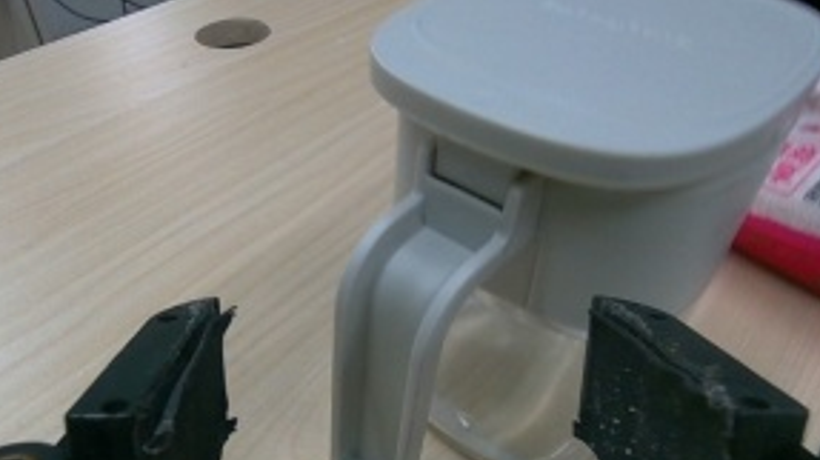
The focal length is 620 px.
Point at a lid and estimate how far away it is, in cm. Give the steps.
Position in the image: (615, 72)
Endpoints: (381, 26), (790, 108)
Span in the image = sqrt((790 - 381)^2 + (108 - 26)^2) = 417 px
Real span ≈ 7.5 cm
Distance from the camera = focal length * real span / span in the image = 620 * 7.5 / 417 = 11.2 cm
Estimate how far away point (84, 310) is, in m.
0.23
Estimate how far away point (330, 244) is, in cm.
25.4
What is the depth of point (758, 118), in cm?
10.1
